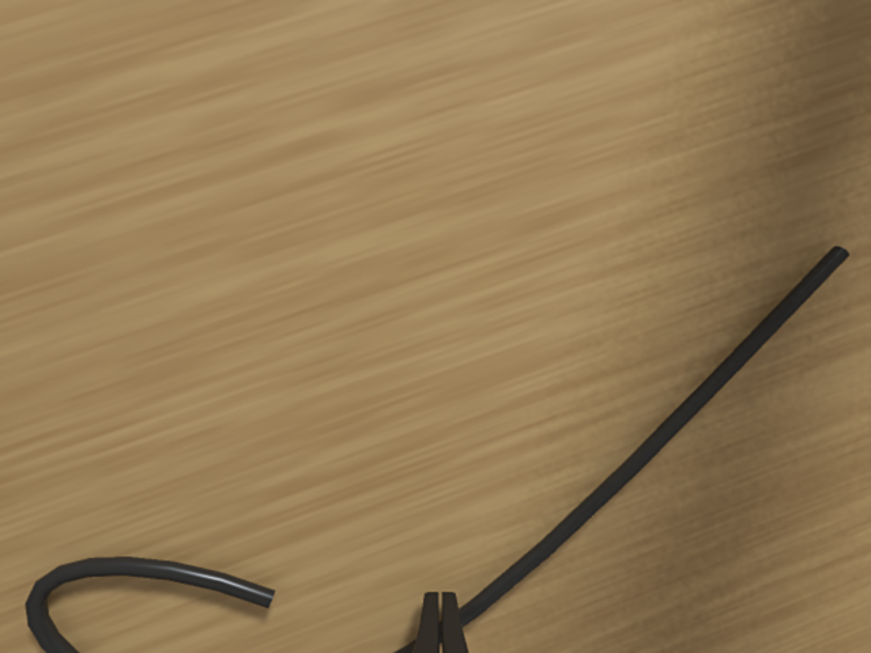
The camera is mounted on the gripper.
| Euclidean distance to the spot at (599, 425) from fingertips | 68 mm |
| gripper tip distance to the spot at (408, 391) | 61 mm |
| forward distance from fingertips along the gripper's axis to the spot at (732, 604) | 14 mm |
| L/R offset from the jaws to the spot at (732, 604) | Right: 92 mm |
